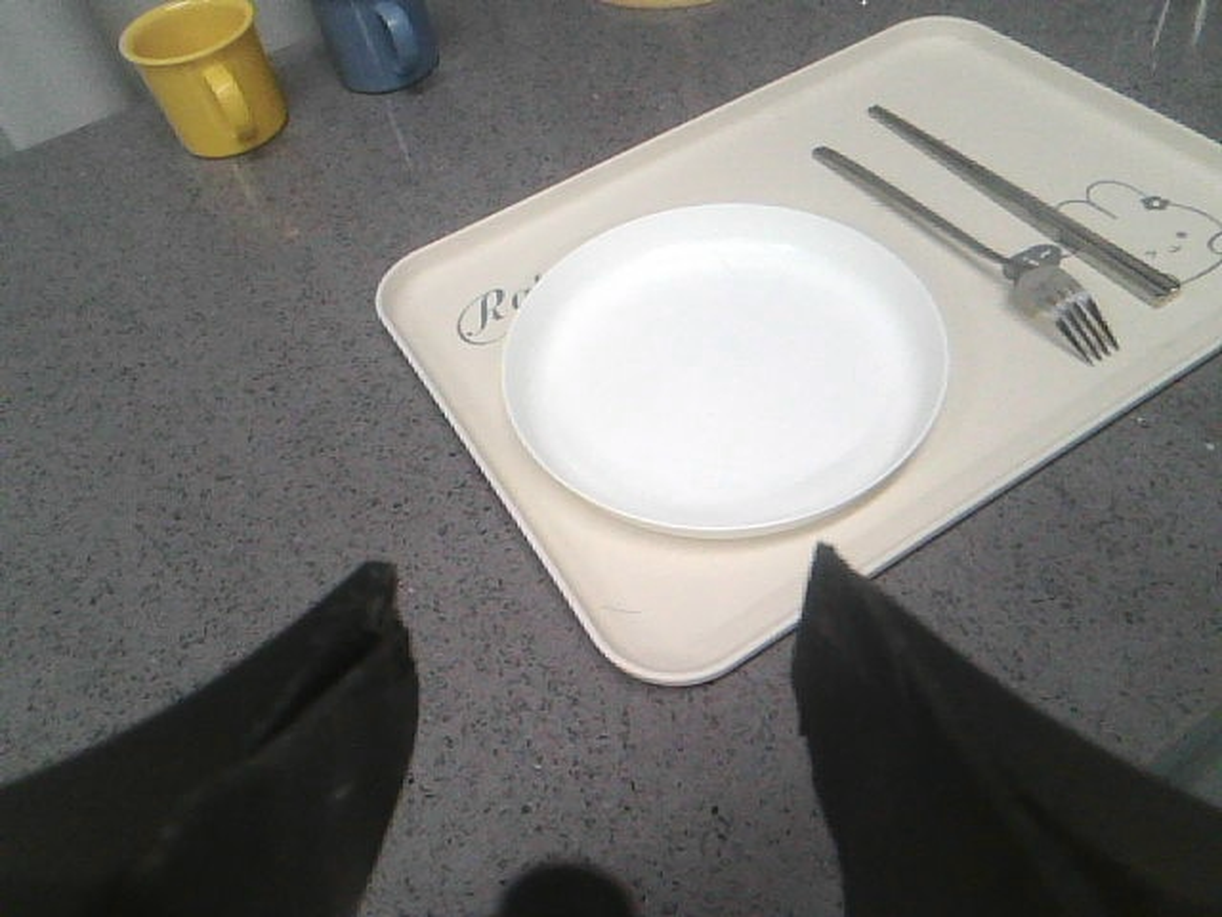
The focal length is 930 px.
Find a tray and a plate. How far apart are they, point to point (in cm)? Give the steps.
Tray: pixel (673, 606), depth ≈ 33.9 cm
Plate: pixel (722, 371), depth ≈ 40.5 cm
Difference in the image plane ≈ 9.2 cm
Depth difference = 40.5 - 33.9 = 6.6 cm
Distance = sqrt(difference in the image plane^2 + depth difference^2) = sqrt(9.2^2 + 6.6^2) = 11.3 cm
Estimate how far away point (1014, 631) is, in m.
0.320
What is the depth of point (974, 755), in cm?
7.5
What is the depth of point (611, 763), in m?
0.307
